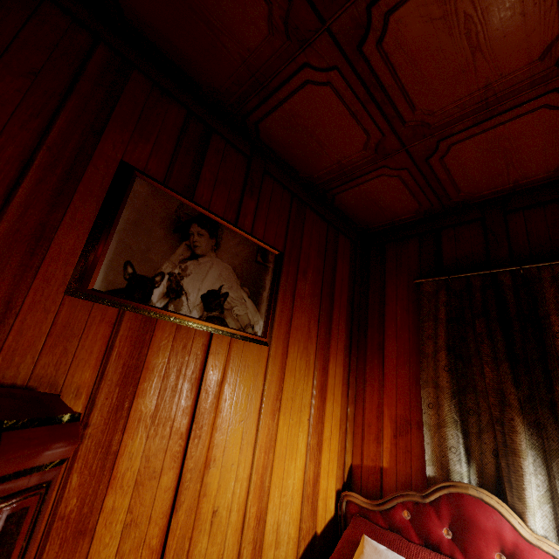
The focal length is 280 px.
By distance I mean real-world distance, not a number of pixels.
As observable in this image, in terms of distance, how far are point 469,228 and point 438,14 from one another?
1452 mm

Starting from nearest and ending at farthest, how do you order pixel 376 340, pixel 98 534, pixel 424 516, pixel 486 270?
pixel 98 534 → pixel 424 516 → pixel 486 270 → pixel 376 340

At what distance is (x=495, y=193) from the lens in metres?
1.99

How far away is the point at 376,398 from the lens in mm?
2178

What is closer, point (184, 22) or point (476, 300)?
point (184, 22)

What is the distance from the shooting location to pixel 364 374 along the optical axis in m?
2.31

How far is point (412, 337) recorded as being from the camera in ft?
7.04

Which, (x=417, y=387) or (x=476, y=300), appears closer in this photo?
(x=476, y=300)

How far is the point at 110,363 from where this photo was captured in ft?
3.69

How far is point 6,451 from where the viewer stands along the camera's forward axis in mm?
525

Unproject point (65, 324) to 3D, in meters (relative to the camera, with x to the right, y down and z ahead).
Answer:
(-0.80, 0.17, 1.04)

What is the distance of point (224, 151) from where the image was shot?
171 cm

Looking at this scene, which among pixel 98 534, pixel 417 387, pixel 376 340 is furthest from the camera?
pixel 376 340

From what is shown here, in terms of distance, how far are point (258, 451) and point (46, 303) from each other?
4.13 ft

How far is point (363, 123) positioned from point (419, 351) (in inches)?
63.3

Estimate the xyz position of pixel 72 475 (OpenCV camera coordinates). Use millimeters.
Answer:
(-735, 698, 995)

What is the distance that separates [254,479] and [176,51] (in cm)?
226

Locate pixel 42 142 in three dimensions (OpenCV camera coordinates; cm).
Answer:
(-91, -52, 107)

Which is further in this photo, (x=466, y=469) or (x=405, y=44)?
(x=466, y=469)

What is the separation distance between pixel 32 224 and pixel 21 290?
0.80ft

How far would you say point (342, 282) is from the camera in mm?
2432

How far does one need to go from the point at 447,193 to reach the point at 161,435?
7.69 feet

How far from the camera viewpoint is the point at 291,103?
1.57 m
